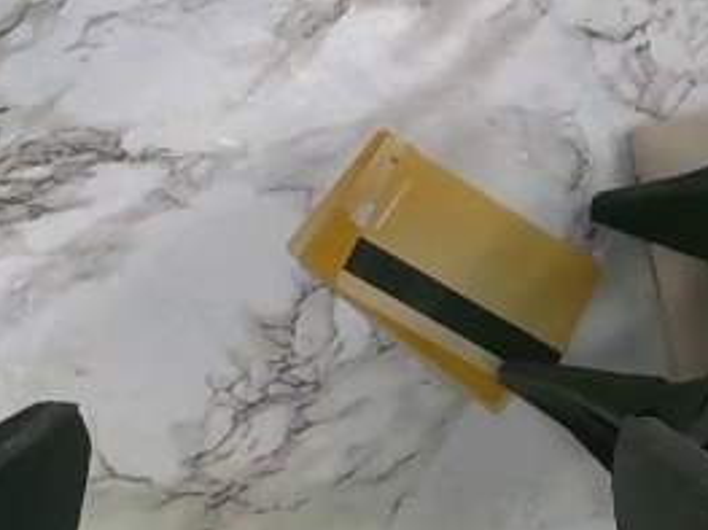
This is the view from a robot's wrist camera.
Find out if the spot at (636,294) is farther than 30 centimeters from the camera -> yes
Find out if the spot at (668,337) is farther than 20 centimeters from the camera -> yes
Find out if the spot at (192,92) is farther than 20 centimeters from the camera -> yes
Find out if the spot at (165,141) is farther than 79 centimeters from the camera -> no
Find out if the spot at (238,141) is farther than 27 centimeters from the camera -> yes
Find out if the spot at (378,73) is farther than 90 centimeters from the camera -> no
